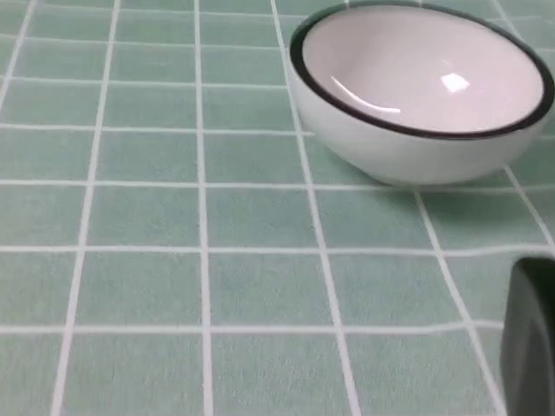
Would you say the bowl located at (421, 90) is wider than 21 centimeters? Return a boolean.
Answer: false
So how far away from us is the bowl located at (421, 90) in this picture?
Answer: 38.0 centimeters
